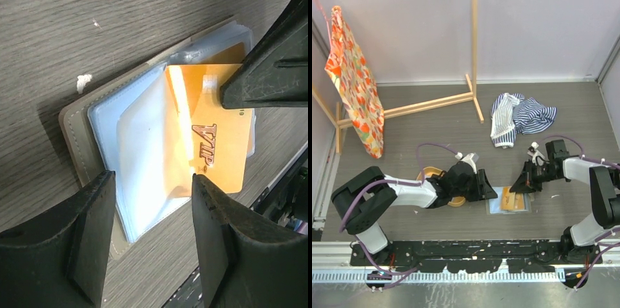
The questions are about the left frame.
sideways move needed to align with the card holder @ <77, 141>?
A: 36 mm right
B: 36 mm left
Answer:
B: 36 mm left
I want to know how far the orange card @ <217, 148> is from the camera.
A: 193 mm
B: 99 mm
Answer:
A: 193 mm
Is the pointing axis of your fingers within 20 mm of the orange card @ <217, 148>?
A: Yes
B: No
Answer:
B: No
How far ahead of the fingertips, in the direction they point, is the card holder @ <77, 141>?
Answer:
11 mm
